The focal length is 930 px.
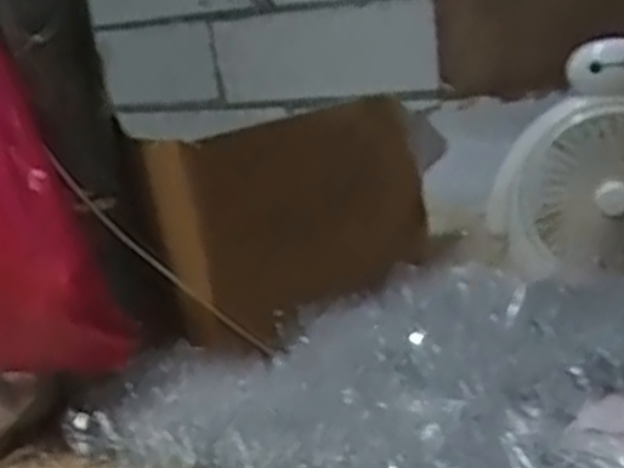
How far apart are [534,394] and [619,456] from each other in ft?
0.306

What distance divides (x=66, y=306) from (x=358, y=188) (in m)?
0.329

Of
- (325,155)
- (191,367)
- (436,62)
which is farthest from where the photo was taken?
(436,62)

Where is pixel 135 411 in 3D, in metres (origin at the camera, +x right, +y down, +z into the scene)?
(-0.148, 0.149, 0.766)

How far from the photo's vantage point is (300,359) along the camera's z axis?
2.661 ft

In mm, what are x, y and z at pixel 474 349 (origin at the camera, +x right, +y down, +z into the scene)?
(146, 105, 849)

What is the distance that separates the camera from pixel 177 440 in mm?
725

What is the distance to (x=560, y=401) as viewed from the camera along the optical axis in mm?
798

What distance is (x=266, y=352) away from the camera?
871mm

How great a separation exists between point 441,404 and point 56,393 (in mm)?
351

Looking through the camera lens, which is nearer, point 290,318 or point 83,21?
point 83,21

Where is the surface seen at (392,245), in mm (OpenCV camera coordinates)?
(84, 13, 981)

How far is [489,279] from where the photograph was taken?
3.294ft

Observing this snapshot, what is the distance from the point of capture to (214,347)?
0.846 m

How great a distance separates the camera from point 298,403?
28.79 inches

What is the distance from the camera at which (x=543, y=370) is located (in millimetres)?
822

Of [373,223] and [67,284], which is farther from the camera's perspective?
[373,223]

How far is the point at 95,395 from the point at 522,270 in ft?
1.604

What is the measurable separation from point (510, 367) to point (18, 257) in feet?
1.399

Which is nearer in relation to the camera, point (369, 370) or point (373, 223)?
point (369, 370)

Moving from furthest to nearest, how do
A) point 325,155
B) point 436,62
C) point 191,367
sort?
point 436,62 → point 325,155 → point 191,367

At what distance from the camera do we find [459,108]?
1.758 m

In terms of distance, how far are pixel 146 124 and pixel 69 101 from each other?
1.467 metres
